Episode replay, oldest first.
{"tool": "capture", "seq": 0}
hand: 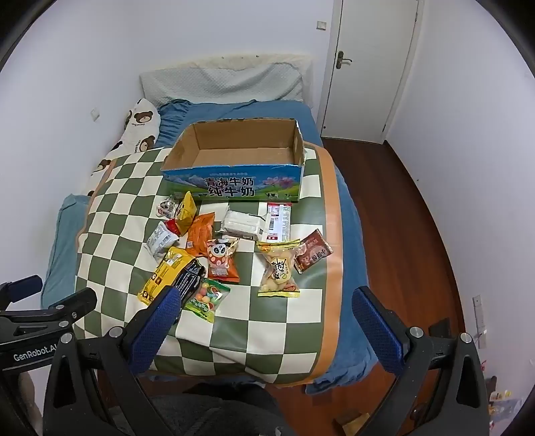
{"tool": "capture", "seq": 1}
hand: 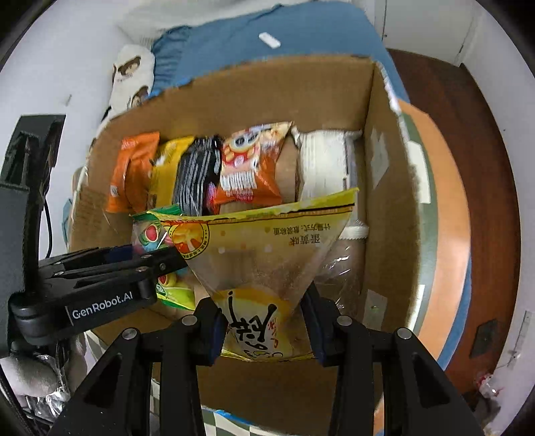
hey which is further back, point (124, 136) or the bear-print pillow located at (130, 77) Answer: the bear-print pillow located at (130, 77)
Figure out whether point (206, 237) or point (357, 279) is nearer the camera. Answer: point (206, 237)
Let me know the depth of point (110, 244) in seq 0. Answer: 0.421 m
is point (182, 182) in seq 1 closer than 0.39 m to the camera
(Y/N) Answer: Y
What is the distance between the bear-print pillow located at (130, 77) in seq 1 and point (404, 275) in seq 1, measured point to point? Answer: 1.329 m
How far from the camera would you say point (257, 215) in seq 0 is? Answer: 0.454 m
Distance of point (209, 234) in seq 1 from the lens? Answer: 0.082 m
